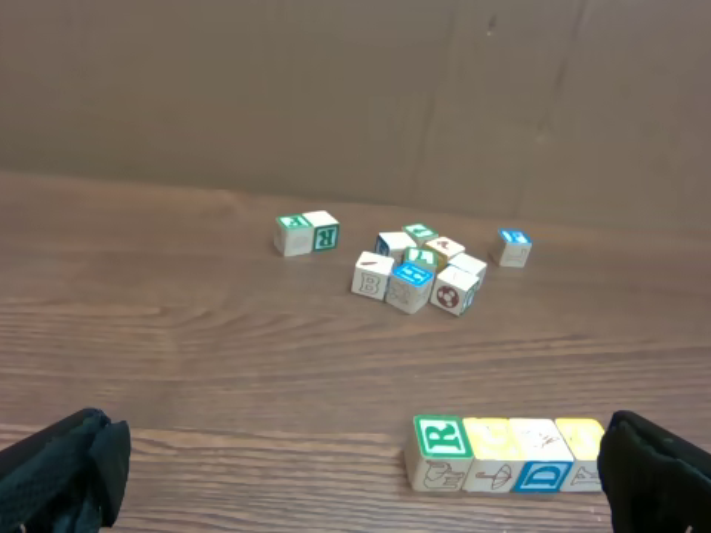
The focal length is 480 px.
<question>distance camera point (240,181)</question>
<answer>60.0 centimeters</answer>
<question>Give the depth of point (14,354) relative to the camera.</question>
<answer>31.9 centimeters</answer>
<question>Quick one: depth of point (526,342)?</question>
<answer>41.4 centimeters</answer>
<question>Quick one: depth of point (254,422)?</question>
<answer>30.1 centimeters</answer>
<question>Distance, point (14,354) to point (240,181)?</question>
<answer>33.8 centimeters</answer>
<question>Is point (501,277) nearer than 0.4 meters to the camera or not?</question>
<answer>Nope</answer>
